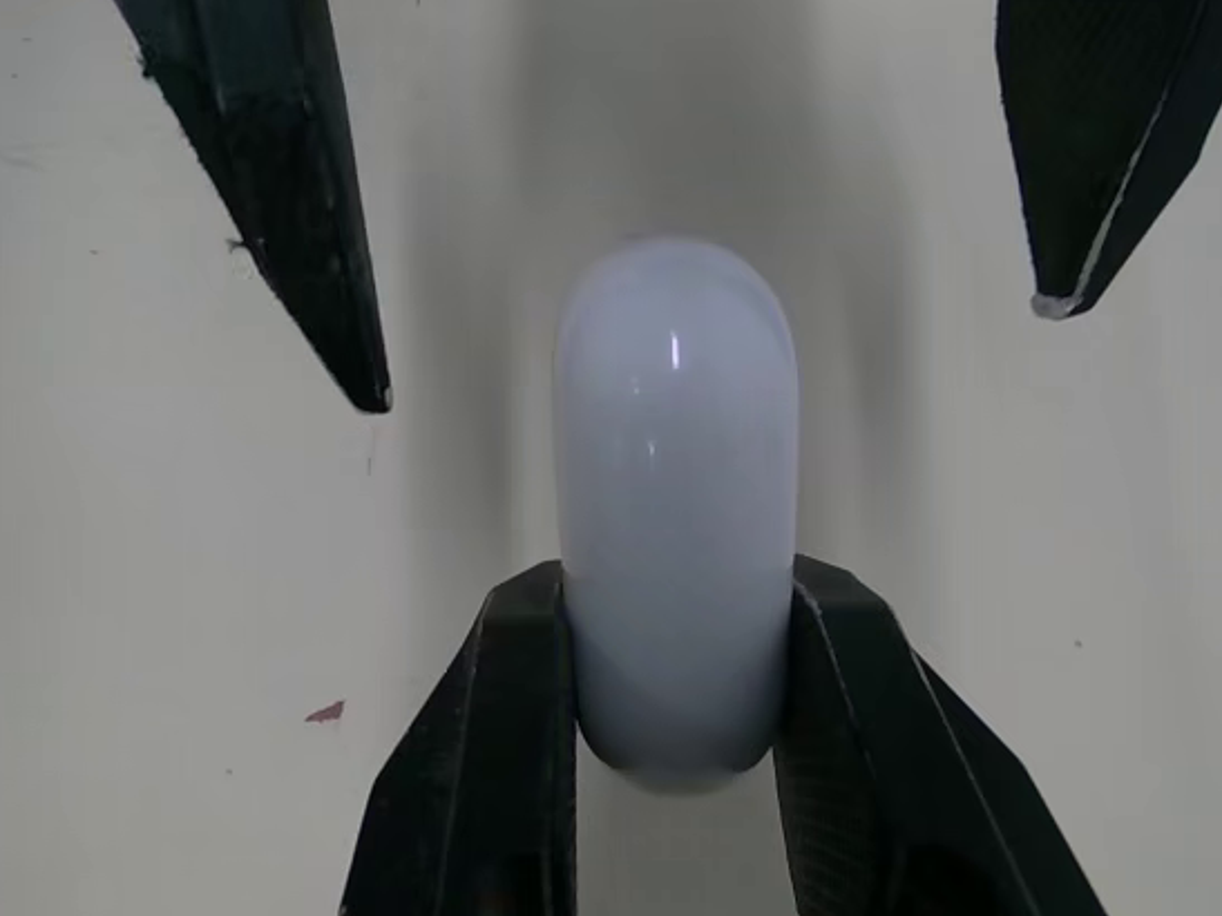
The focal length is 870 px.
the case seen at (x=678, y=519) depth from viewpoint: 69 mm
length of the case seen at (x=678, y=519): 49 mm
the case seen at (x=678, y=519) physical width: 21 mm
